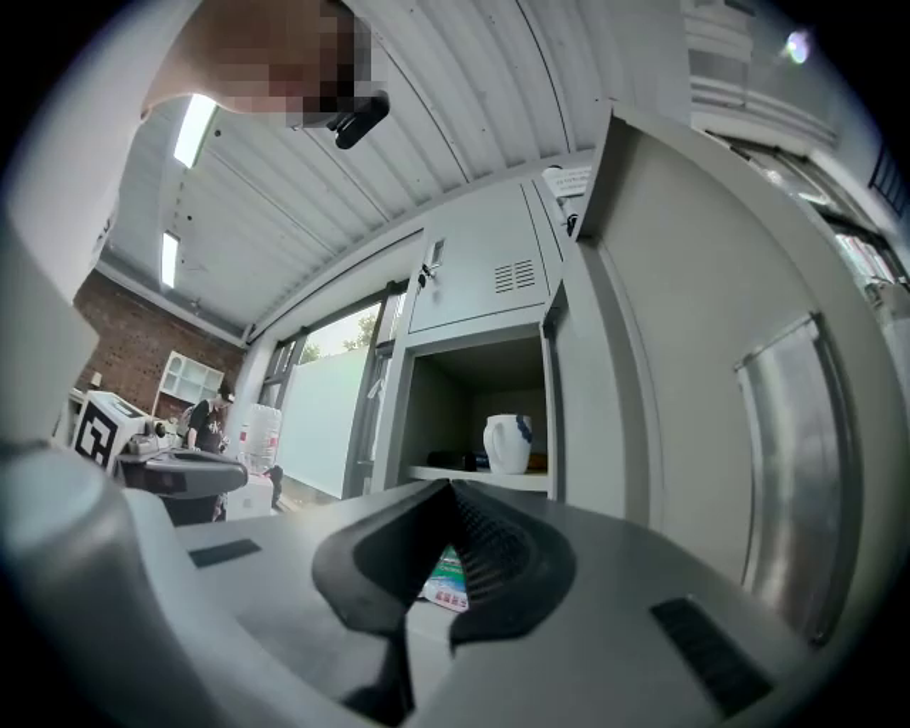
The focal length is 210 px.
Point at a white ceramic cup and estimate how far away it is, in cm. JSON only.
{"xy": [506, 442], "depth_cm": 31.4}
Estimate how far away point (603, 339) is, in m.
0.13
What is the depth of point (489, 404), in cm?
68.2
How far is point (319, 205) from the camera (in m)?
1.40
